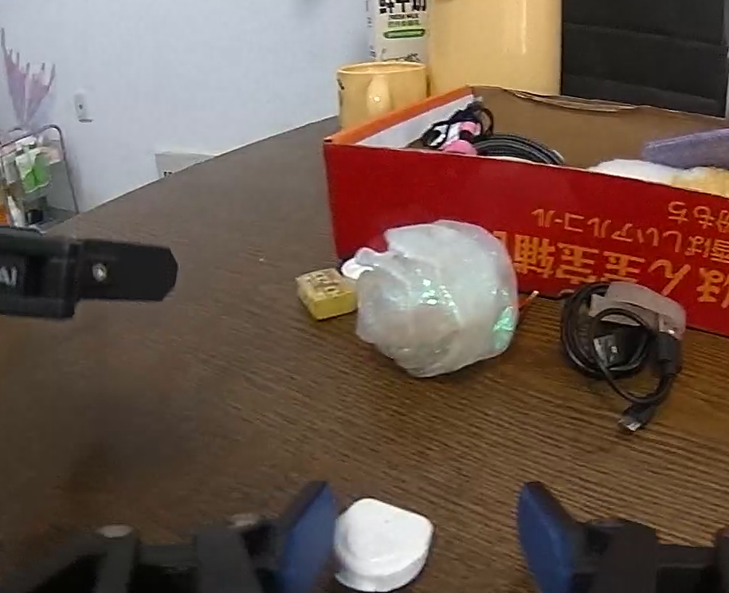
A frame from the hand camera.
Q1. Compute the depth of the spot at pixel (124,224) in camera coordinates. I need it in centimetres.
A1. 46.3cm

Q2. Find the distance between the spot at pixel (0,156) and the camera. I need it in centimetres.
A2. 153.4cm

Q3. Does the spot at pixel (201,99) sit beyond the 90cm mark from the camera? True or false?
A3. True

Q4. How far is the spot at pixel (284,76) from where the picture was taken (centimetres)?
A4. 105.8cm

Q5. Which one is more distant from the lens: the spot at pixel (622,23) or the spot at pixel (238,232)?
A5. The spot at pixel (622,23)

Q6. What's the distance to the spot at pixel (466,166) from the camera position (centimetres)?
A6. 27.9cm

